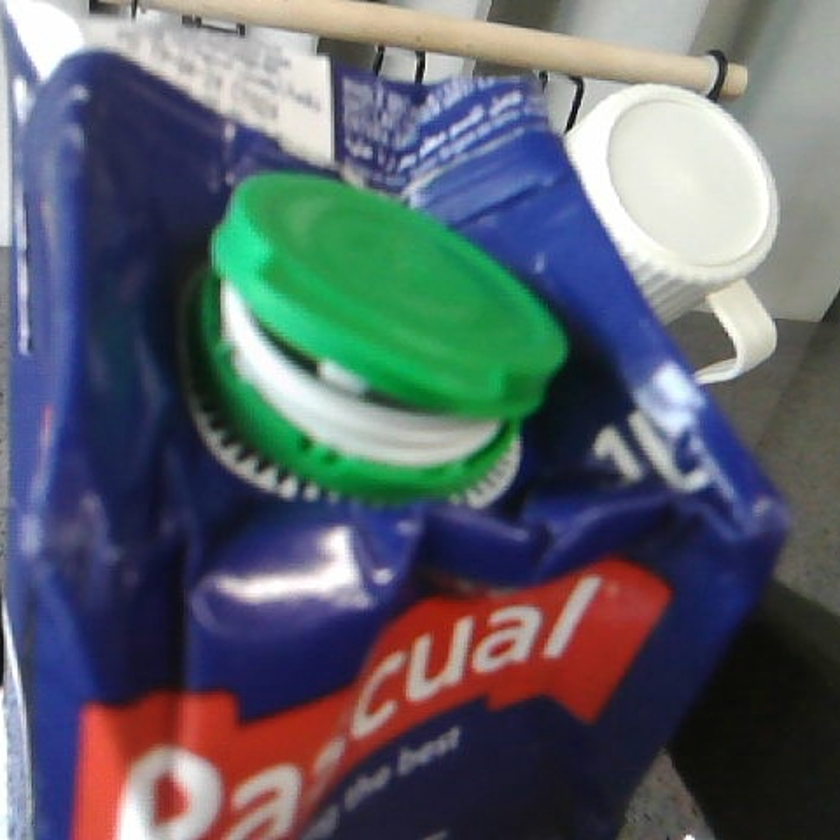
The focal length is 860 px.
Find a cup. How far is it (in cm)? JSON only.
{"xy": [678, 182], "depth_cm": 28.6}
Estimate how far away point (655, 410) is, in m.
0.071
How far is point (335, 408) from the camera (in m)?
0.062
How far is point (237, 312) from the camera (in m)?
0.064
